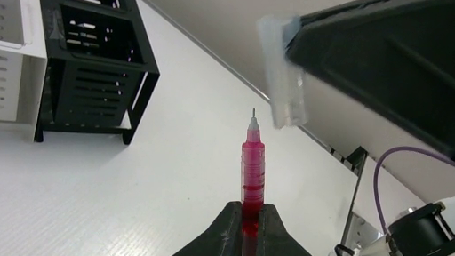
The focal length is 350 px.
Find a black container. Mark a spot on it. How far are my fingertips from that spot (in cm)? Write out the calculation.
Where the fingertips would meet: pixel (250, 210), depth ≈ 14.9 cm
Black container: pixel (102, 72), depth ≈ 36.1 cm
Forward = object depth - fingertip depth = 36.1 - 14.9 = 21.2 cm
Right of the fingertips ≈ -16.3 cm
Down from the fingertips ≈ -12.1 cm
Straight-line distance = √(forward² + right² + down²) = √(21.2² + (-16.3)² + (-12.1)²) = 29.4 cm
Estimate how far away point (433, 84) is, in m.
0.131
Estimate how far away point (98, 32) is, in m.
0.402
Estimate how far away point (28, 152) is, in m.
0.386
